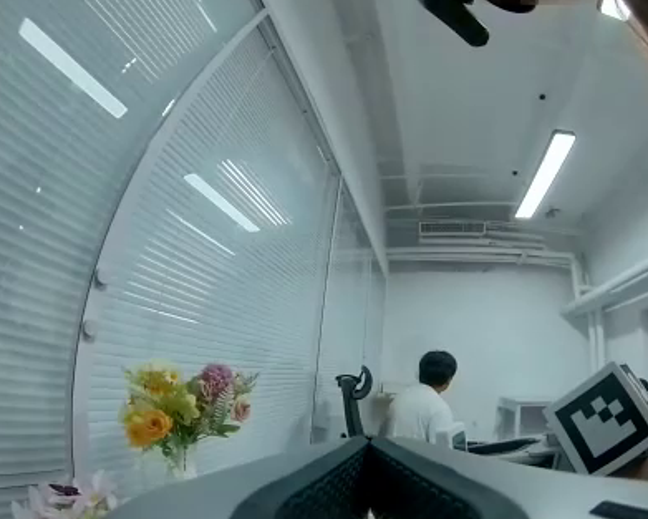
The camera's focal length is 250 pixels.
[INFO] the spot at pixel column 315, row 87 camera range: 1.294 metres
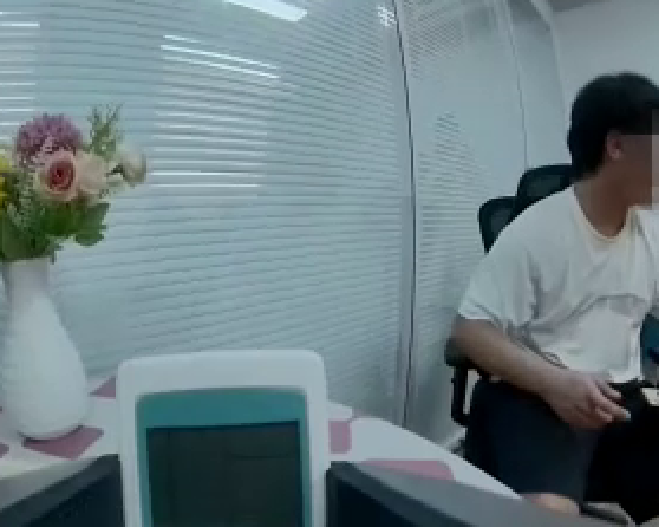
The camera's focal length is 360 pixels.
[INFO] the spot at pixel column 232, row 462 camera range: 0.080 metres
